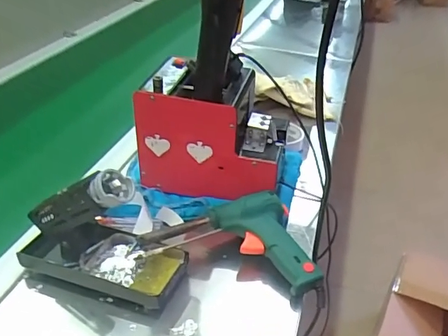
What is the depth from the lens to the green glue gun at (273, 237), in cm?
50.8
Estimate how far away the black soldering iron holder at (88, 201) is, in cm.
44.2
